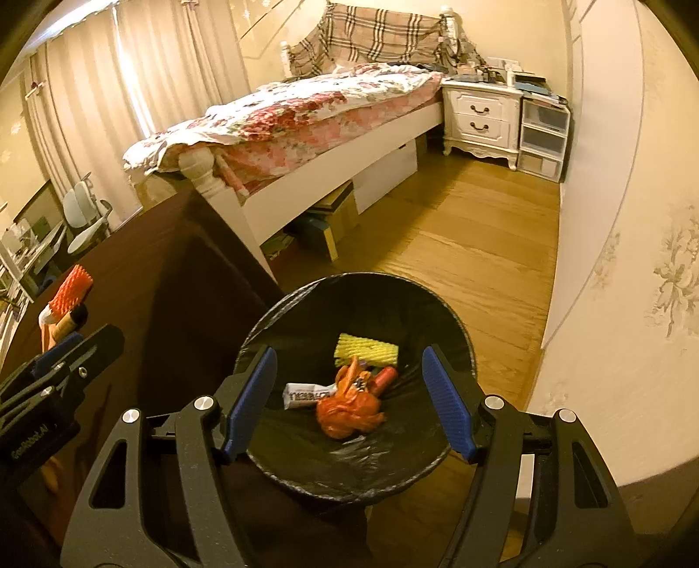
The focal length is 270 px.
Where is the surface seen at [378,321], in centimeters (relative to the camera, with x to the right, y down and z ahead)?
(3.8, 5.3, 36.0)

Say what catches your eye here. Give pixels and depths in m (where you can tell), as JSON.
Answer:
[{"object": "yellow foam net sleeve", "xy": [367, 349]}, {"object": "black plastic bag", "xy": [280, 314], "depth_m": 0.329}, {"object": "white printed wrapper", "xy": [306, 396], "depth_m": 0.307}, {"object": "crumpled orange plastic bag", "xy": [349, 412], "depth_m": 0.280}]

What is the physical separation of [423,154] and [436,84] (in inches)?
20.51

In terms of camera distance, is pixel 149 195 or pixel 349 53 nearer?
pixel 149 195

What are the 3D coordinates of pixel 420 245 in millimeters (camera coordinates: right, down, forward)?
(281, -147, 1053)

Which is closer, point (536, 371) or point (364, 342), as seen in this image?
point (364, 342)

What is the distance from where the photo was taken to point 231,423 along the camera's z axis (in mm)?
64

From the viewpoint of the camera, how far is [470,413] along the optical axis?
6.8 centimetres

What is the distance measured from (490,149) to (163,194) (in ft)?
6.158

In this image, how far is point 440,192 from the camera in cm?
131.3

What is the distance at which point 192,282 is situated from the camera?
263 mm

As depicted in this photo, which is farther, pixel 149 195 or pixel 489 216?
pixel 149 195

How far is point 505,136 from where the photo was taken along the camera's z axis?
128.8 cm

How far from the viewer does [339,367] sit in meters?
0.364

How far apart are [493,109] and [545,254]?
984 millimetres

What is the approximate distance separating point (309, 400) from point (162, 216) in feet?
1.131

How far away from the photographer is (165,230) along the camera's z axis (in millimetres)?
286

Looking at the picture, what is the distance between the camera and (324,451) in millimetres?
248
